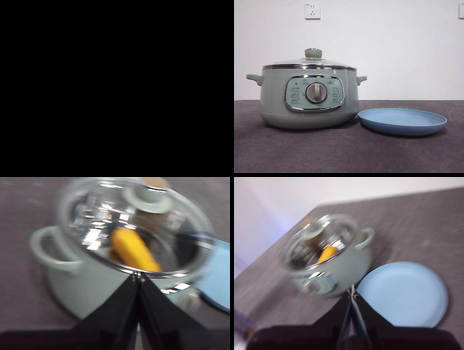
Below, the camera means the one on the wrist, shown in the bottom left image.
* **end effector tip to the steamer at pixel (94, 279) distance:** 18.3 cm
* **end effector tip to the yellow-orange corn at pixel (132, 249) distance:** 27.0 cm
